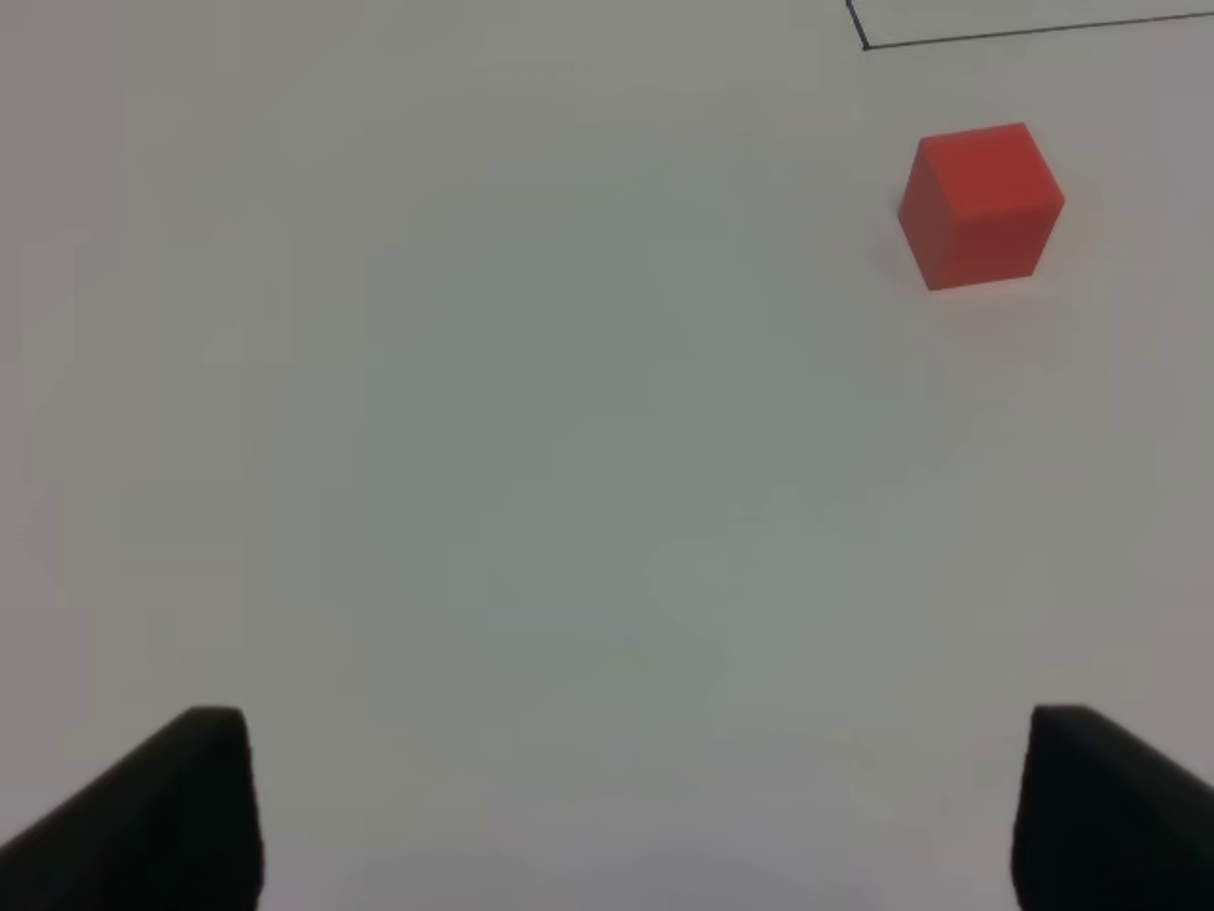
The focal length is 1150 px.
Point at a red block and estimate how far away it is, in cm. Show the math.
Position in the image: (983, 200)
Opposite edges: (899, 218), (1061, 193)
Span in pixels = √((1061 − 899)² + (218 − 193)²) = 164 px
Physical span ≈ 5.7 cm
Depth = focal length × physical span ÷ span in pixels = 1150 × 5.7 ÷ 164 = 40.0 cm
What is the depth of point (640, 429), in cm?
38.4
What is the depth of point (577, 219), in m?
0.436
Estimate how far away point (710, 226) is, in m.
0.433
